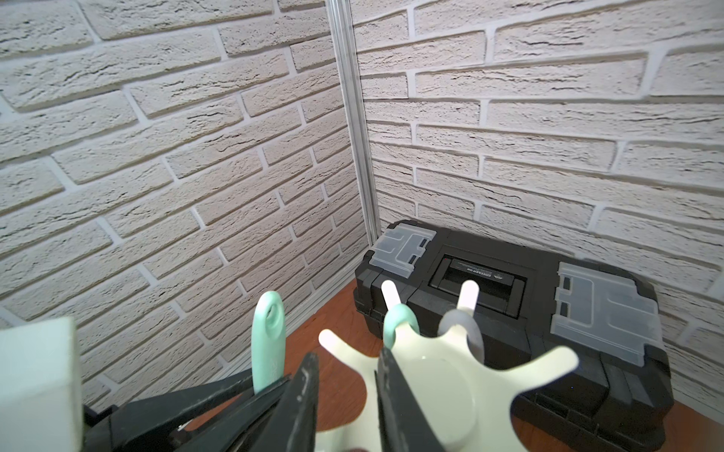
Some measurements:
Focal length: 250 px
> I need the offset from my fingertips to the black toolbox at 602,408 along my own left/right, up/down and forward/back axes. (in millimetres)
right by 281; down by 213; forward by 107
